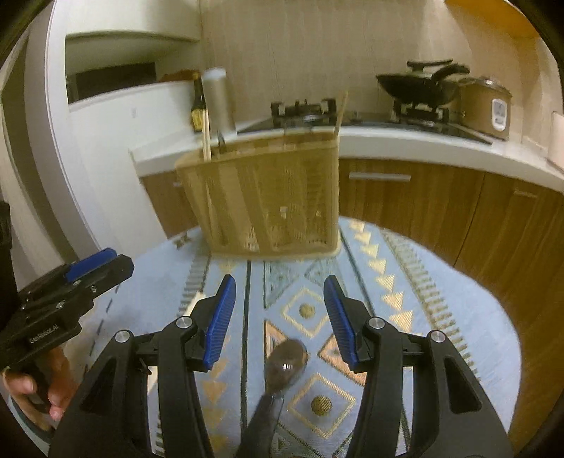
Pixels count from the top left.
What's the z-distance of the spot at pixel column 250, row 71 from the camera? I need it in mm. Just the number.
823

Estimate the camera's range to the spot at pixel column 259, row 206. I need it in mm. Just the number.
240

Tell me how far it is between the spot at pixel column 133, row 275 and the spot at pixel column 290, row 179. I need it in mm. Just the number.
300

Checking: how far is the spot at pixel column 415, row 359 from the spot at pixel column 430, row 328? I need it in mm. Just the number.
153

